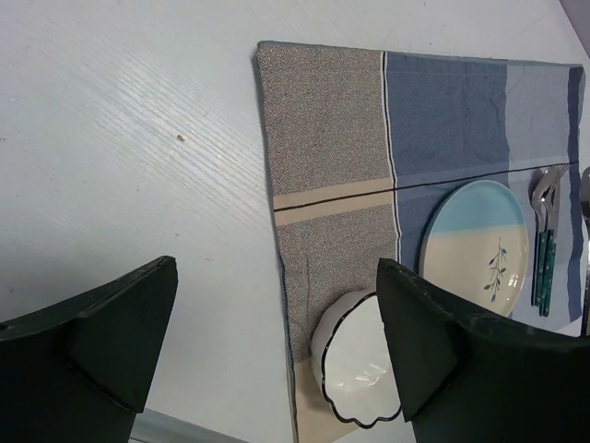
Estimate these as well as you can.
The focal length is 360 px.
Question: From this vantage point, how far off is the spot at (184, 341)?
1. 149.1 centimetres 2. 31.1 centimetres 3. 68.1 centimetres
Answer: 2.

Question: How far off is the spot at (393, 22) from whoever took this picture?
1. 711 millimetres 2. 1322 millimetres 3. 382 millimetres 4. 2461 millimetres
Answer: 3.

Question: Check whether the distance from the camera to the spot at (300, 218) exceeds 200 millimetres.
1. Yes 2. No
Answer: 1.

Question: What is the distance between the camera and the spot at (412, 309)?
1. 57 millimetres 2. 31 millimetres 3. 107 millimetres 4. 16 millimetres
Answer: 3.

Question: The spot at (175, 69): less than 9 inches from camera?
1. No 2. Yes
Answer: 1.

